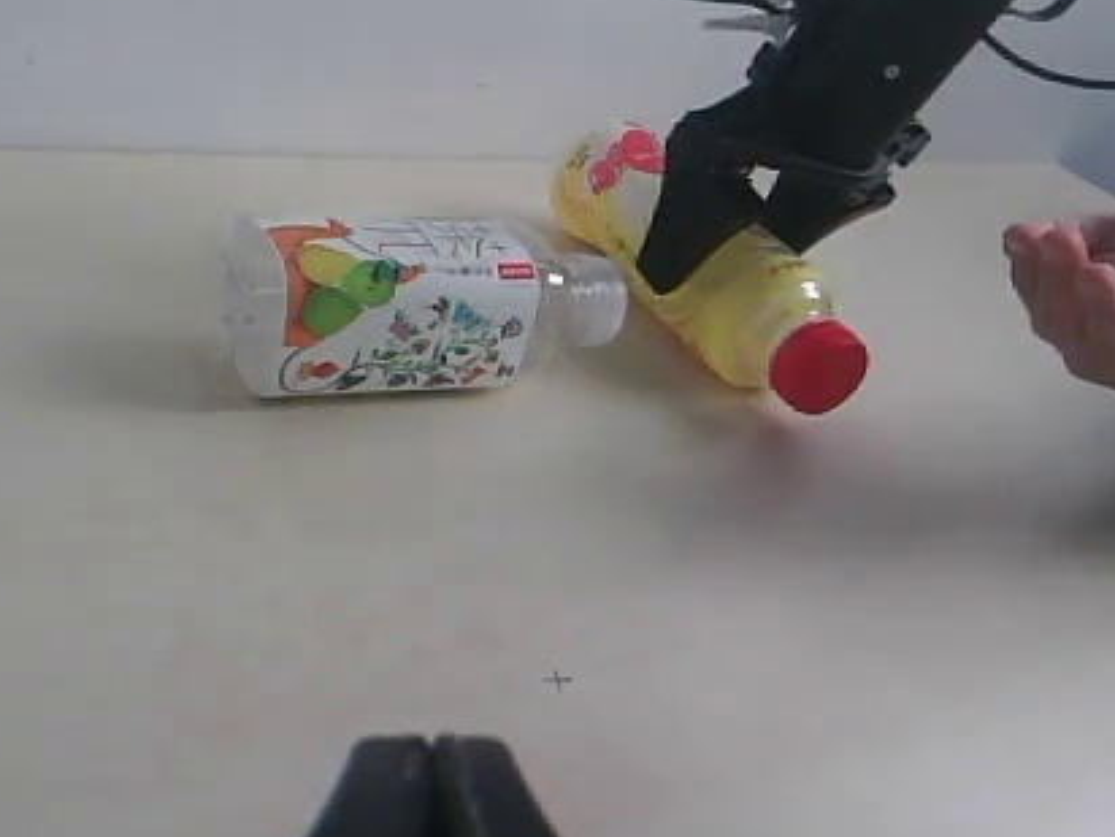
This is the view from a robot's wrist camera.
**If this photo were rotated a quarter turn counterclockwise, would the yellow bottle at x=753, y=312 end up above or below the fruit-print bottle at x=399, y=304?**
above

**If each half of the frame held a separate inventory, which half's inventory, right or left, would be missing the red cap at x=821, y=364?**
left

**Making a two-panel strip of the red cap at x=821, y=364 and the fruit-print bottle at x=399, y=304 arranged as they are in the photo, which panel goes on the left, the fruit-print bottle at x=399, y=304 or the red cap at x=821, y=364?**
the fruit-print bottle

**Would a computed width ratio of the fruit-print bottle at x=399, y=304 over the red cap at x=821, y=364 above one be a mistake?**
no

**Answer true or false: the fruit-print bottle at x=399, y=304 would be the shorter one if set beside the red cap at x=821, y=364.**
false

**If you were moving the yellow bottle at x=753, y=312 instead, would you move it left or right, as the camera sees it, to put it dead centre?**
left

